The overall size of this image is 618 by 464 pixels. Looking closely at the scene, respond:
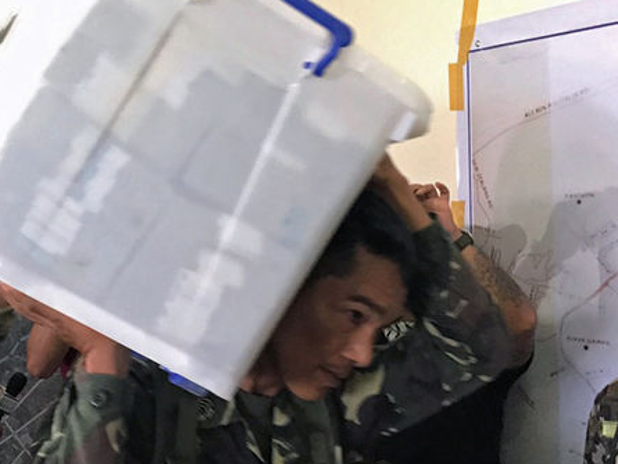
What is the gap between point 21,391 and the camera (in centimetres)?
220

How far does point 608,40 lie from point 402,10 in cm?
33

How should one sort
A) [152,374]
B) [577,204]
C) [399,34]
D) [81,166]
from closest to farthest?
[81,166], [152,374], [577,204], [399,34]

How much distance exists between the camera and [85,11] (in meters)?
0.60

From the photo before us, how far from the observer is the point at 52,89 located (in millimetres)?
596

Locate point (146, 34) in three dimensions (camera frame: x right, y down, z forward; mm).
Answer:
(-108, -131, 604)

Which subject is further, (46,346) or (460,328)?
(46,346)

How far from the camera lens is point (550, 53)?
3.49ft

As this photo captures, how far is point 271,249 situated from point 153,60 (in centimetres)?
15

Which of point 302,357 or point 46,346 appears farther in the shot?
point 46,346

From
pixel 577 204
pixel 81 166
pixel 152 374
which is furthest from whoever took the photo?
pixel 577 204

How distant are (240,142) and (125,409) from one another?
32cm

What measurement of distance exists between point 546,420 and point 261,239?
579mm

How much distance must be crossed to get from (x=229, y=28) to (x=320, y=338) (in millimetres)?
333

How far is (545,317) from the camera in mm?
1061

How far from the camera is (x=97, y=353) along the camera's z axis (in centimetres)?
79

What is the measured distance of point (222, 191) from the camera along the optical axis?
0.61 m

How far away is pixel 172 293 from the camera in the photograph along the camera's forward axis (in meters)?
0.61

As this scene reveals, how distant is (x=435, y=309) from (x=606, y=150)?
0.28 metres

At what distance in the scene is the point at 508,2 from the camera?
1.11 meters

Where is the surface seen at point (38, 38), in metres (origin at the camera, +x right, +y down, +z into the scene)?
(-0.18, -0.13, 0.61)

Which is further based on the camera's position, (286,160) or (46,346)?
(46,346)

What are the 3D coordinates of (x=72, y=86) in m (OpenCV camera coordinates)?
(-0.15, -0.10, 0.60)
